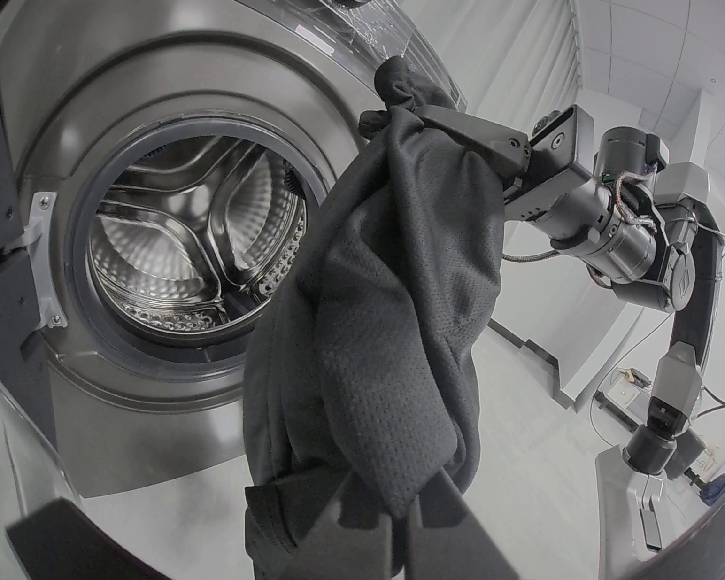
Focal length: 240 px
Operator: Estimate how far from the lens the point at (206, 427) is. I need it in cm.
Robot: 36.5 cm
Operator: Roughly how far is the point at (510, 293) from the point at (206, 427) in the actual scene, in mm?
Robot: 2402 mm
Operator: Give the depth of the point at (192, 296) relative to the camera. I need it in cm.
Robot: 55.0 cm
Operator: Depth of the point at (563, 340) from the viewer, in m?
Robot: 1.882 m
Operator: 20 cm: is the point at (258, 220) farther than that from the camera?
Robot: yes
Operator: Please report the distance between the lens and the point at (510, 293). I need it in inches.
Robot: 81.3 in
